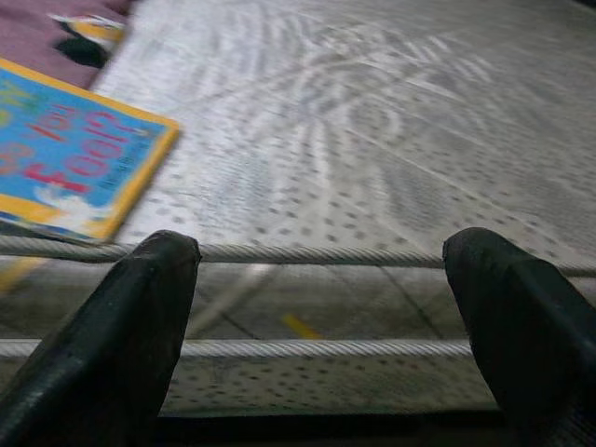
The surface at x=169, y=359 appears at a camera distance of 8.1 cm.
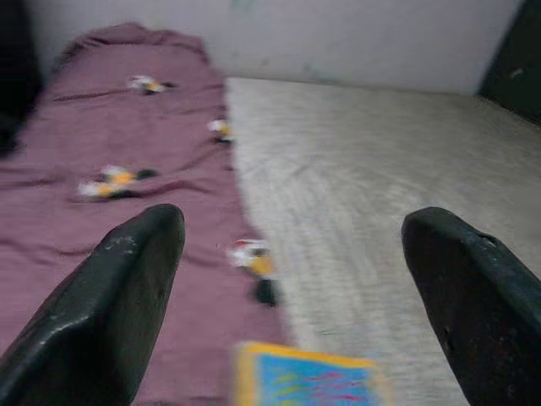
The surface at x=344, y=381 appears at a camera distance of 42.0 cm.
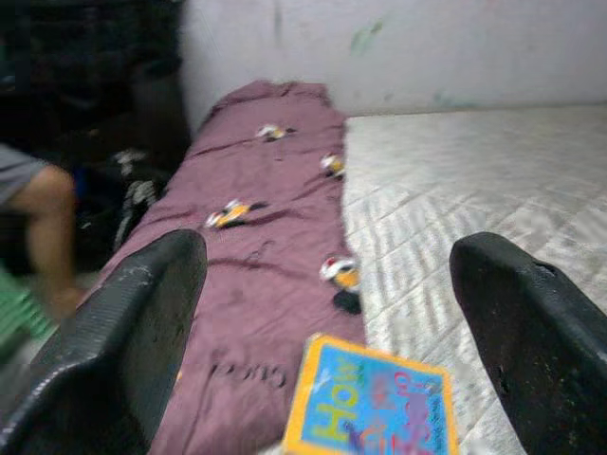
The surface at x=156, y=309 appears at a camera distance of 6.9 cm.
